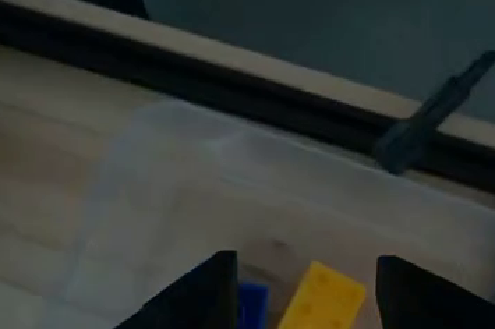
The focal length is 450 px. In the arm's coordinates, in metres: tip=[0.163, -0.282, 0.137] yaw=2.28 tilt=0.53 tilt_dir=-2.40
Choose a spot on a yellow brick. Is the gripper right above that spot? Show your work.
Yellow brick: at (328, 299)
Spot straight below the gripper: (294, 269)
Offset right in the picture ≈ 0.016 m
Offset up in the picture ≈ -0.015 m
Picture right, in the arm's axes = (cos(yaw), sin(yaw)) = (cos(2.28), sin(2.28)) = (-0.651, 0.759)
Picture up, in the arm's axes = (-sin(yaw), cos(yaw)) = (-0.759, -0.651)
Move = offset right × picture right + offset up × picture up = 0.016 × (-0.651, 0.759) + (-0.015) × (-0.759, -0.651) = (0.001, 0.022) m
New position = tip + move = (0.163, -0.282) + (0.001, 0.022) = (0.164, -0.260) m
Length of the move = √(0.001² + 0.022²) = 0.022 m
Lined up (within 0.02 m)? 0.022 ≥ 0.02, so no
